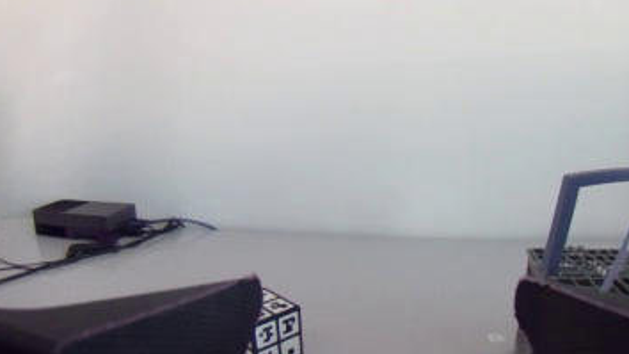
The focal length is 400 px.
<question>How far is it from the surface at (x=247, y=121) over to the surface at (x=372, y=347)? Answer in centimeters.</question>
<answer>55 centimeters</answer>
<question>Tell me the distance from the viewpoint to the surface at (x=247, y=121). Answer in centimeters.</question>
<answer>83 centimeters</answer>
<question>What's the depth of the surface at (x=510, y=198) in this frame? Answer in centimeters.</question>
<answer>75 centimeters</answer>
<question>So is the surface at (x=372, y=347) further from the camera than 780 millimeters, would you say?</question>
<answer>no</answer>
